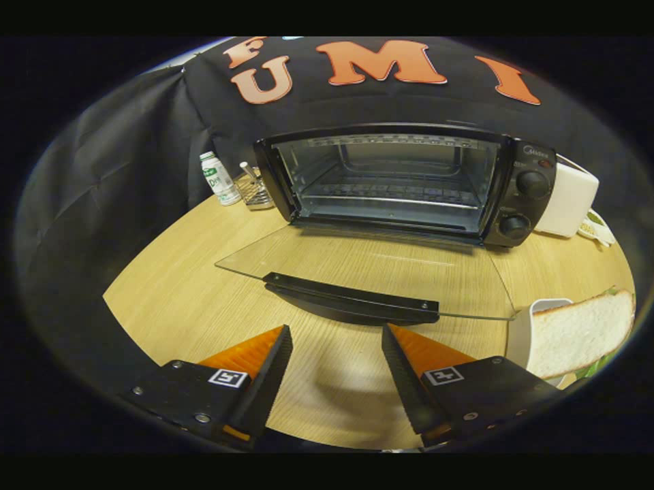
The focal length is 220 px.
How much distance separates the camera from the surface at (338,199) in centimeters?
37 centimetres.
Which is closer: the surface at (351,366), the surface at (411,229)?
The surface at (351,366).
Does the surface at (334,369) appear closer to the camera than the surface at (464,255) in this picture? Return a boolean.
True
Would the surface at (520,297) be more than 8 centimetres from the camera in this shot? Return a boolean.
True
